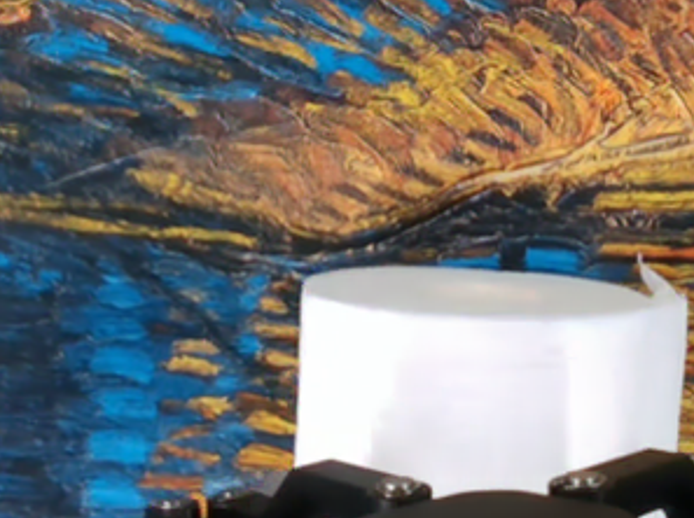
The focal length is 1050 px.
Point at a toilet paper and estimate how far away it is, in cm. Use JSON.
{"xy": [491, 379], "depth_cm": 28.5}
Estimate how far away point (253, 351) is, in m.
0.39
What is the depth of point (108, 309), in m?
0.38
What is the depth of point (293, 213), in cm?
38.1
